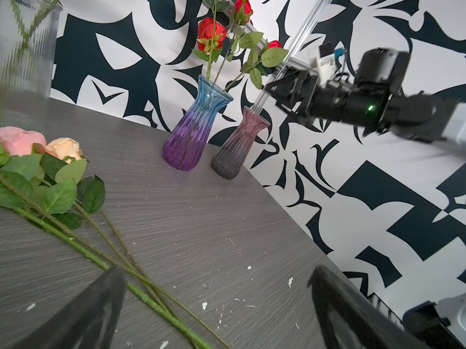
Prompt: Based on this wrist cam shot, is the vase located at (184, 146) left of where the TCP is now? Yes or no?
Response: Yes

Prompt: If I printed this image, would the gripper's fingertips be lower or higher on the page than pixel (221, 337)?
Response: Higher

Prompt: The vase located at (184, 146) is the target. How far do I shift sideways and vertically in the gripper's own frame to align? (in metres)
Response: Left: 0.075 m and down: 0.095 m

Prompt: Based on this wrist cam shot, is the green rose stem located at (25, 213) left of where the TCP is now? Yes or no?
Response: Yes

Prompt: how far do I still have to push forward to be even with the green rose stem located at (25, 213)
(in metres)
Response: 0.129 m

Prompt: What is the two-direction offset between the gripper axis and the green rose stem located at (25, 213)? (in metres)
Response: Left: 0.229 m and down: 0.066 m

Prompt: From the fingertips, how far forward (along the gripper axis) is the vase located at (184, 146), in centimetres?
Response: 41.9 cm

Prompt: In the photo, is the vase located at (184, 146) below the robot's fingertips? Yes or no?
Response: No

